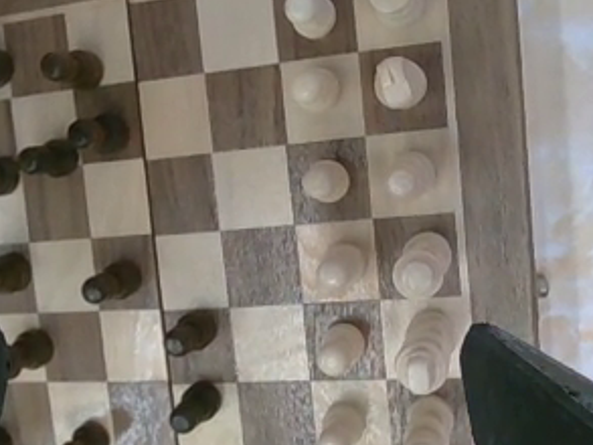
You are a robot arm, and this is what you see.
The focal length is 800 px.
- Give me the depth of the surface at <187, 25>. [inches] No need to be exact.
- About 12 inches
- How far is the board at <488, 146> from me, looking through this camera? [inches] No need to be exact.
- About 11 inches
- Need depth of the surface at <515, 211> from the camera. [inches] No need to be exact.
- About 11 inches
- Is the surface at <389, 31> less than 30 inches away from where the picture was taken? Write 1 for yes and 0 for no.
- 1
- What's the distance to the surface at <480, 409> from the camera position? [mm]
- About 140 millimeters
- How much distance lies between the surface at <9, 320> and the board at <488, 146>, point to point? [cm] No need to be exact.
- About 21 centimeters
